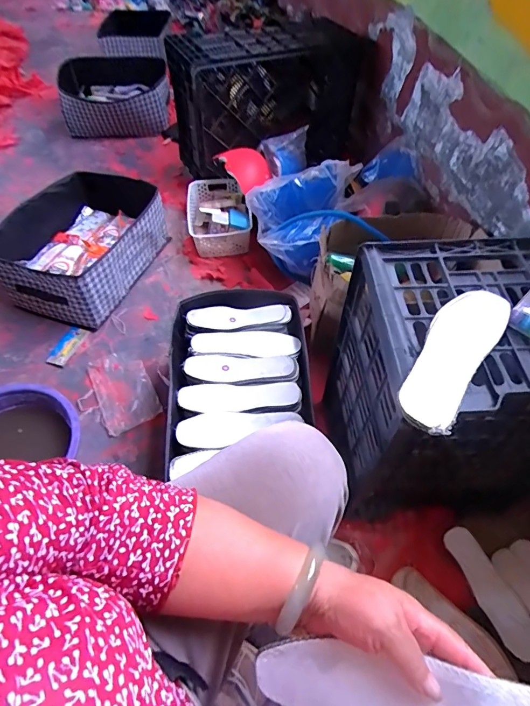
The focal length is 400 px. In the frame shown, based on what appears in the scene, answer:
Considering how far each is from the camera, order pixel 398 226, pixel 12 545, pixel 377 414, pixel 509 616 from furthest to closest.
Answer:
pixel 398 226 > pixel 509 616 > pixel 377 414 > pixel 12 545

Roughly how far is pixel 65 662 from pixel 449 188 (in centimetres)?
117.3

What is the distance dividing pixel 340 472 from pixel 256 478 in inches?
3.58

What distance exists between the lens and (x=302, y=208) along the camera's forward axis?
1.053 m

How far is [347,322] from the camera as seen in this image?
691mm

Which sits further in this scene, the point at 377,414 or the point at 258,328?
the point at 258,328

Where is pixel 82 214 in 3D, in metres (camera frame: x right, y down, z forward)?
(-0.582, -0.442, 1.285)

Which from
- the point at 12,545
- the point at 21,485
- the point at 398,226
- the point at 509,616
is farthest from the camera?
the point at 398,226

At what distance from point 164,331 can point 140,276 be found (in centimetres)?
23.2

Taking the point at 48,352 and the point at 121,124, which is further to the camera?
the point at 121,124

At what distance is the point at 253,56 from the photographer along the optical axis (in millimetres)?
1202

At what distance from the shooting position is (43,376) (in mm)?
1031

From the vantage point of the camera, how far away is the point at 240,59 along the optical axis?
1.216m

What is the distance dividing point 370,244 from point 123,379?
2.312ft

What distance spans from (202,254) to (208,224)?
9.9 cm

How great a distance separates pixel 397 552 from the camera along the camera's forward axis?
770 millimetres

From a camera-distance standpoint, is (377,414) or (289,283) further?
(289,283)

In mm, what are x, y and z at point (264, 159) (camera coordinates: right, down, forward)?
(-1, -607, 1261)

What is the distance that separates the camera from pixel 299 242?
1.051 metres

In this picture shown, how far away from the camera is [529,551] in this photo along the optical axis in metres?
0.757

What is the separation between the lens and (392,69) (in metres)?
1.245

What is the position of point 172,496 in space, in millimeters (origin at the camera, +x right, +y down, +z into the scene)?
(-81, 124, 350)

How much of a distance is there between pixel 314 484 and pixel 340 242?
2.301 ft
